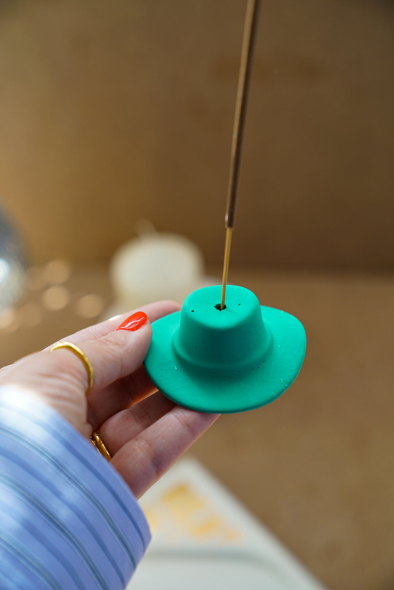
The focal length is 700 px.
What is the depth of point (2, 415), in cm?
28.8
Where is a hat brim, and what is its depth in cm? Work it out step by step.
Pixel: (234, 380)
Edges: (149, 378), (302, 360)
Size in the image = √((302 - 149)² + (378 - 360)²) = 154 px
True size ≈ 7.2 cm
Depth = focal length · true size / size in the image = 700 · 7.2 / 154 = 32.7 cm
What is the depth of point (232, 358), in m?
0.318
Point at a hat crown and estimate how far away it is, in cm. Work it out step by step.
Pixel: (221, 328)
Edges: (175, 332), (266, 327)
Size in the image = √((266 - 175)² + (332 - 327)²) = 91 px
True size ≈ 4.2 cm
Depth = focal length · true size / size in the image = 700 · 4.2 / 91 = 32.3 cm
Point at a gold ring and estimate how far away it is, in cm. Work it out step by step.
Pixel: (81, 357)
Edges: (62, 341), (93, 382)
Size in the image = √((93 - 62)² + (382 - 341)²) = 51 px
True size ≈ 2.3 cm
Depth = focal length · true size / size in the image = 700 · 2.3 / 51 = 31.6 cm
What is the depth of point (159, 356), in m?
0.335
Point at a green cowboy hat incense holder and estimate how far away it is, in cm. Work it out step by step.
Pixel: (224, 352)
Edges: (146, 358), (305, 345)
Size in the image = √((305 - 146)² + (358 - 345)²) = 160 px
True size ≈ 7.4 cm
Depth = focal length · true size / size in the image = 700 · 7.4 / 160 = 32.4 cm
